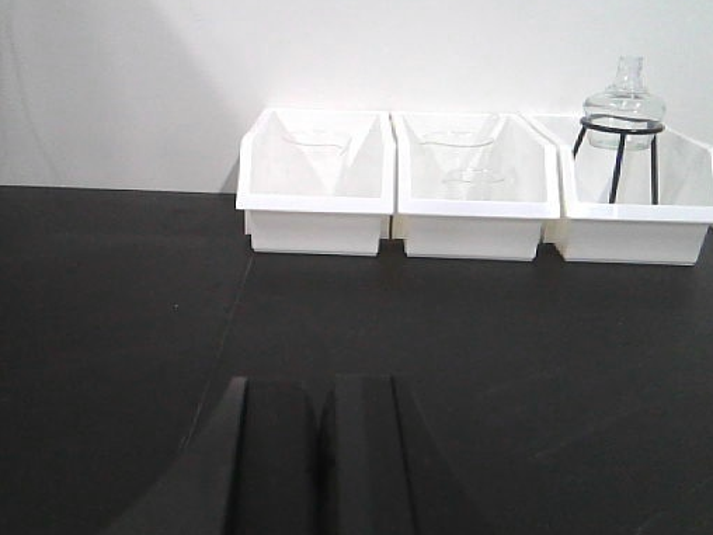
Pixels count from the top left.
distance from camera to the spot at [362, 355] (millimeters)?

512 millimetres

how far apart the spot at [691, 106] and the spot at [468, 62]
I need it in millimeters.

273 millimetres

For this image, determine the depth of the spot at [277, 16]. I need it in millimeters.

796 millimetres

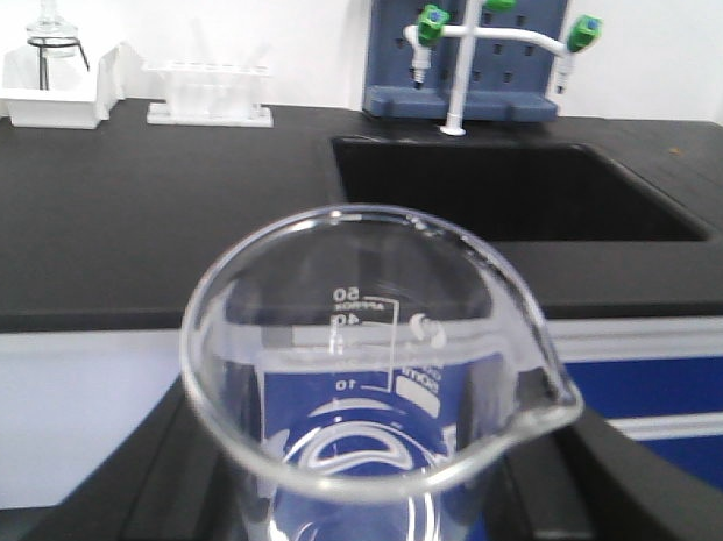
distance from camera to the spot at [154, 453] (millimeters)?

88 millimetres

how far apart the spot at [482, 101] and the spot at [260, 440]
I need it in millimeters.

1153 millimetres

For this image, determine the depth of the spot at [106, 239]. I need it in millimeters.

655 millimetres

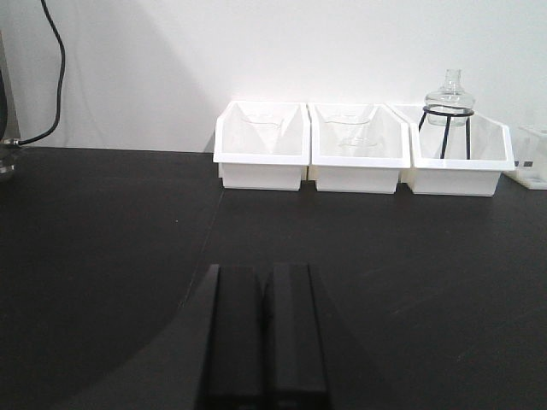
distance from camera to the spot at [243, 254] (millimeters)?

501 millimetres

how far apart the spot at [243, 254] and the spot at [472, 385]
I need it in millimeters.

264 millimetres

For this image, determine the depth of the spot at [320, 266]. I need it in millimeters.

481 millimetres

